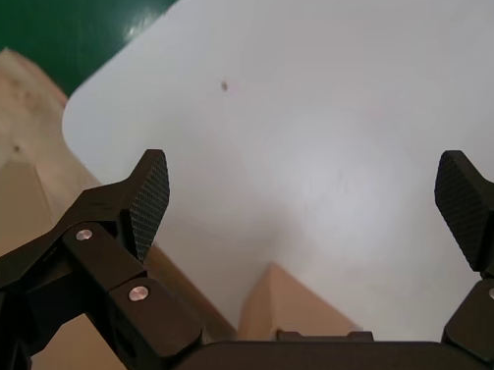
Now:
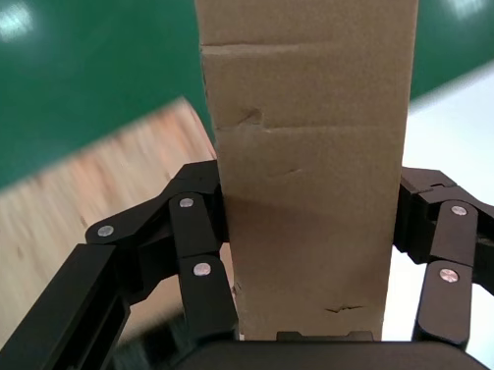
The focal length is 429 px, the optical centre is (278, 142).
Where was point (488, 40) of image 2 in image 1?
out of view
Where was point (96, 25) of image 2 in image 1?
out of view
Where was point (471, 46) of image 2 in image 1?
out of view
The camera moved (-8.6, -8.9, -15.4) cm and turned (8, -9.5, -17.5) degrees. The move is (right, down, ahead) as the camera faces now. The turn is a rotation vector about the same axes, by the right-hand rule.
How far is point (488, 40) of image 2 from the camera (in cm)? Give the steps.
Same point in image 1: out of view, so can't triangulate
Estimated depth ~ 62.6 cm
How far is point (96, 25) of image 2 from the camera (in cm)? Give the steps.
Same point in image 1: out of view, so can't triangulate
Estimated depth ~ 60.2 cm
